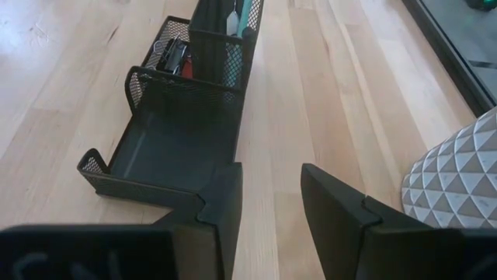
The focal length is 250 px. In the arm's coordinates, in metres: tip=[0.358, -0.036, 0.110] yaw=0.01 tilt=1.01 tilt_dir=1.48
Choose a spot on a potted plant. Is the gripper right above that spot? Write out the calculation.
Potted plant: at (458, 179)
Spot straight below the gripper: (238, 248)
Offset right in the picture ≈ 0.158 m
Offset up in the picture ≈ 0.039 m
Picture right, in the arm's axes = (cos(yaw), sin(yaw)) = (cos(0.01), sin(0.01)) = (1.000, 0.010)
Picture up, in the arm's axes = (-sin(yaw), cos(yaw)) = (-0.010, 1.000)
Move = offset right × picture right + offset up × picture up = 0.158 × (1.000, 0.010) + 0.039 × (-0.010, 1.000) = (0.158, 0.041) m
Target = tip + move = (0.358, -0.036) + (0.158, 0.041) = (0.516, 0.005) m
Distance to move = √(0.158² + 0.041²) = 0.163 m
Lined up (within 0.02 m)? 0.163 ≥ 0.02, so no
